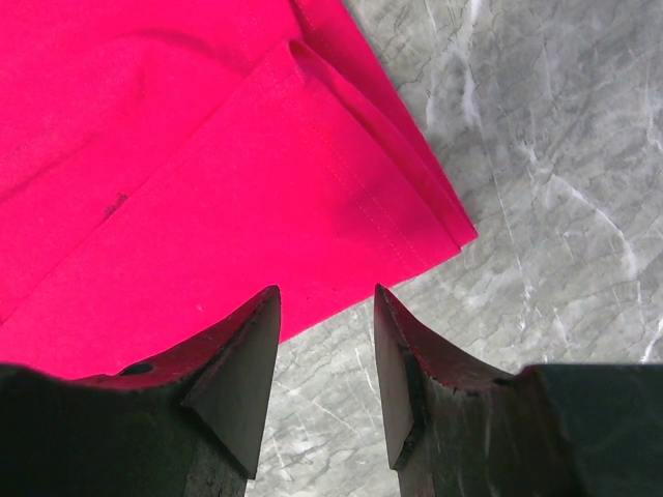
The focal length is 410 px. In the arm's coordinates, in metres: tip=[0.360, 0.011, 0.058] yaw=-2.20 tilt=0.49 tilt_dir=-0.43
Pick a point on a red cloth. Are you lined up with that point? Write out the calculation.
Red cloth: pixel (203, 152)
Going straight down, the gripper lands at: (339, 248)
Error right in the picture ≈ -0.059 m
Error up in the picture ≈ 0.045 m
Picture right, in the arm's axes = (cos(yaw), sin(yaw)) = (cos(-2.20), sin(-2.20)) = (-0.589, -0.808)
Picture up, in the arm's axes = (-sin(yaw), cos(yaw)) = (0.808, -0.589)
Move = error right * picture right + error up * picture up = -0.059 * (-0.589, -0.808) + 0.045 * (0.808, -0.589) = (0.071, 0.021) m
New position = tip + move = (0.360, 0.011) + (0.071, 0.021) = (0.431, 0.032) m
Distance to move = sqrt(0.071^2 + 0.021^2) = 0.074 m
Lined up (within 0.02 m)? 0.074 >= 0.02, so no
